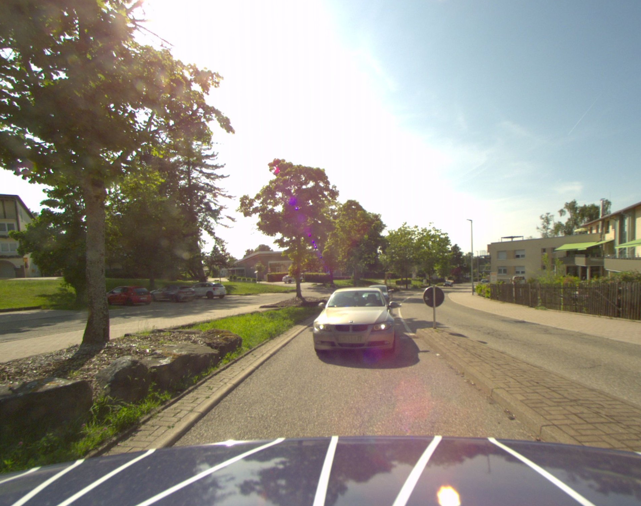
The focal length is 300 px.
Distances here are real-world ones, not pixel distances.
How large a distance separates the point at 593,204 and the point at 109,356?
7906 centimetres

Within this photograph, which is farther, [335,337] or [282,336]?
[282,336]

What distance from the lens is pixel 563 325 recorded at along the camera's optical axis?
31.7 ft

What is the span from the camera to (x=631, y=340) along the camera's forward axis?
23.1ft

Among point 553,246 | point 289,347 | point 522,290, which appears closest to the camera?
point 289,347

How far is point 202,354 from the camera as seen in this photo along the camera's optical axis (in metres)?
5.72

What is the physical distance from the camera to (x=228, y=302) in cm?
2627

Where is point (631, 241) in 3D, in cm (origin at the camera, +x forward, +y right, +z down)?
(2557, 2737, -100)

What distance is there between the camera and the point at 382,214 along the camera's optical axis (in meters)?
67.2

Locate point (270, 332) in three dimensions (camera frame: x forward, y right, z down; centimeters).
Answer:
(896, -147, 238)

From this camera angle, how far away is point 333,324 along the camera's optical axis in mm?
6869

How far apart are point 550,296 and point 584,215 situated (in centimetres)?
6337

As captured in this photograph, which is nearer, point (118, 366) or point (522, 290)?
point (118, 366)

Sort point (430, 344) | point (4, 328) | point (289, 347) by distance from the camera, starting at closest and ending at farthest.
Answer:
point (430, 344) < point (289, 347) < point (4, 328)

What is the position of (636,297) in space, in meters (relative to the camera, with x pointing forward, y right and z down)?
(8.91, 9.89, 1.39)

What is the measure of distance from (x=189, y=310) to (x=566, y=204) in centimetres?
7688

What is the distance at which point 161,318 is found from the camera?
53.9 feet

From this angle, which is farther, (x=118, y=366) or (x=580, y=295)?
(x=580, y=295)

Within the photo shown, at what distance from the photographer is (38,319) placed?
16780 millimetres

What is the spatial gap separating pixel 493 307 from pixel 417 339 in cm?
1143

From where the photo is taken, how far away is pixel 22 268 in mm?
48861

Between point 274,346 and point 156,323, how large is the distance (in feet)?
28.8

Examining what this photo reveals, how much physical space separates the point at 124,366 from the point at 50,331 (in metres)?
11.5
